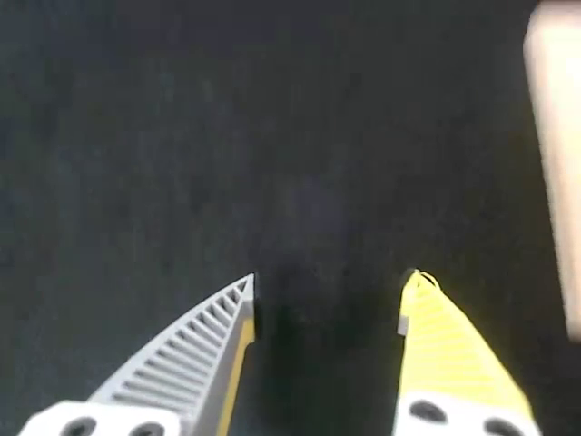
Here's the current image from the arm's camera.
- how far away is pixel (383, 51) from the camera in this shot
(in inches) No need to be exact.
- About 6 in.
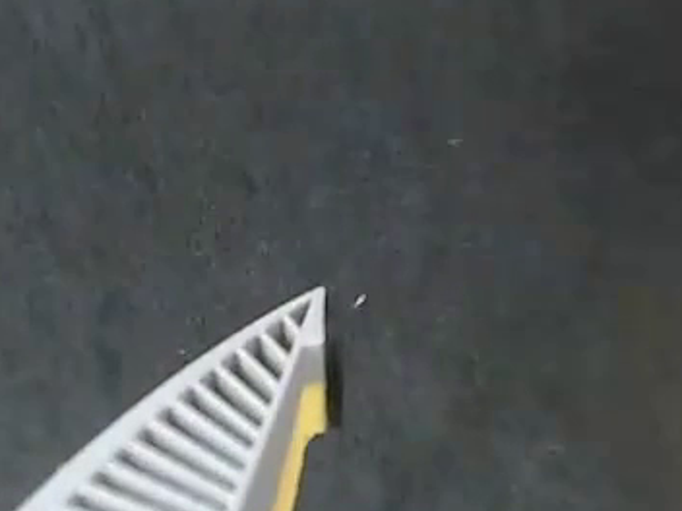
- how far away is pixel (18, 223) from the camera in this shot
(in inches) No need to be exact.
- About 9 in.
